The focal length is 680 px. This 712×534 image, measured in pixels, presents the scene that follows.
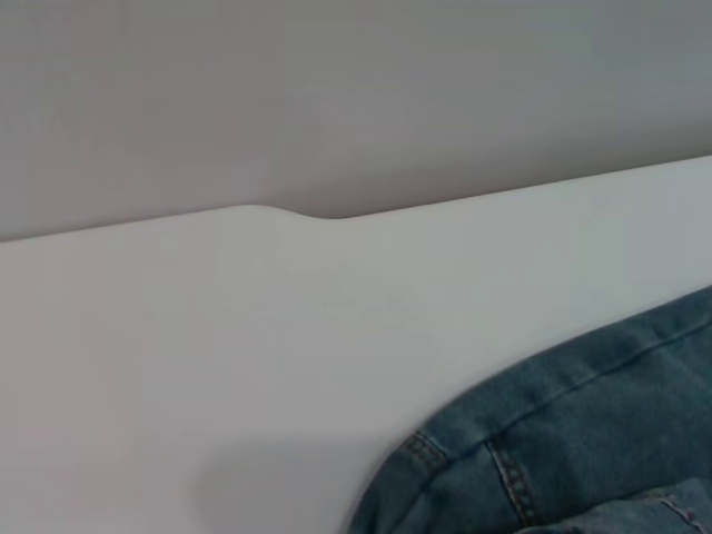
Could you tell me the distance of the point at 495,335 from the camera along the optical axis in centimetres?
36.1

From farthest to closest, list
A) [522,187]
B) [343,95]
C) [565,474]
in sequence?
[522,187]
[343,95]
[565,474]

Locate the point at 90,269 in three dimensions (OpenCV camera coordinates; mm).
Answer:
(-141, -1, 374)

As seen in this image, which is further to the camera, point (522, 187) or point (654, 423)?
point (522, 187)

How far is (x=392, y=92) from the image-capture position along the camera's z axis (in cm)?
37.4

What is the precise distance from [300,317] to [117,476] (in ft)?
0.39

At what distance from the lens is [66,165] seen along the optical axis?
352mm

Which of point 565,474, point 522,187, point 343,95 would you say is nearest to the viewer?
point 565,474

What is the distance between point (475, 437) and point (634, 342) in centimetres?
11.5

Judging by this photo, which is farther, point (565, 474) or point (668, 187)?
point (668, 187)

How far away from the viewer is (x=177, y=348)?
1.137 feet

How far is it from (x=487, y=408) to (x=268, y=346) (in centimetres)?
11.4

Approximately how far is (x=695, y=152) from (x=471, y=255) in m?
0.21

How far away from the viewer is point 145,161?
1.197 ft

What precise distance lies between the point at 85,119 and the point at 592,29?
0.892ft

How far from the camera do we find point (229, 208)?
41.0cm

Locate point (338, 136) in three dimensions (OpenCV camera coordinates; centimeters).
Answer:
(-0.5, -7.8, 38.9)

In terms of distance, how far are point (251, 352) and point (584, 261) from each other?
0.660 feet

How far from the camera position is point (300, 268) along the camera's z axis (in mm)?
385

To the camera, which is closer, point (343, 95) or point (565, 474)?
point (565, 474)

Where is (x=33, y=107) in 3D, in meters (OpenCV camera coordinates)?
(-0.147, -0.077, 0.320)

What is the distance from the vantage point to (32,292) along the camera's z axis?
36.3cm

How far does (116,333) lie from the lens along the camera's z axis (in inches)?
13.80
